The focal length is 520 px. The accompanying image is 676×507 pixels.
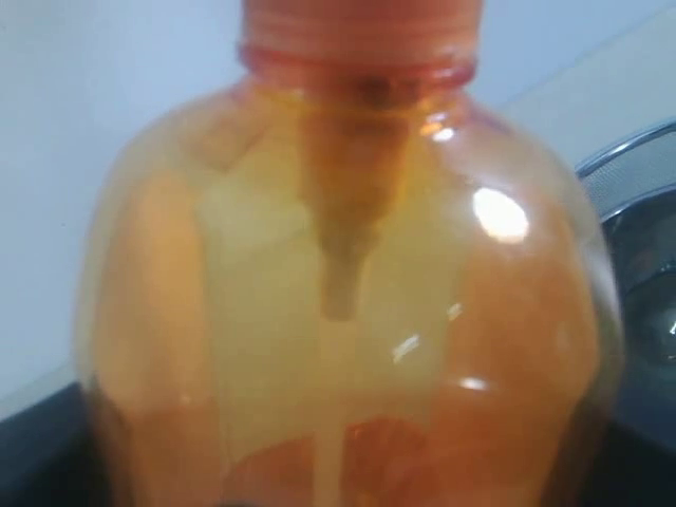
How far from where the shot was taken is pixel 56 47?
379 millimetres

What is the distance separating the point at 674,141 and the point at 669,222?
0.049m

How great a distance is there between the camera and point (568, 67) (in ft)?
1.776

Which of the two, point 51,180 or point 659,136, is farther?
point 51,180

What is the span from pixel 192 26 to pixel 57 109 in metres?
0.120

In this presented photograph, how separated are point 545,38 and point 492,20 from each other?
0.218 ft

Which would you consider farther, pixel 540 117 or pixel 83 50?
pixel 540 117

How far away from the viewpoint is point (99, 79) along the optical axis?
39.8cm

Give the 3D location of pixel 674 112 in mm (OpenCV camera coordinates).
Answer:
(259, -90, 401)

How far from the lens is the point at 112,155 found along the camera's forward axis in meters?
0.426

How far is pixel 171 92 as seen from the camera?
42.0cm

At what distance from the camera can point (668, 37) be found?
511mm

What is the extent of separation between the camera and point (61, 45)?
1.247 ft

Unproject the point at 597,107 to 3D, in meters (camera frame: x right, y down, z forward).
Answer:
(0.227, -0.106, 0.455)

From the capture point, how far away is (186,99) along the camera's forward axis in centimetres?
42.7

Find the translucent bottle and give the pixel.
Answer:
(349, 297)

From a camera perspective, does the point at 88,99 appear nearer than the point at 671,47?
Yes

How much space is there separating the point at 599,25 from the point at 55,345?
60.9 centimetres
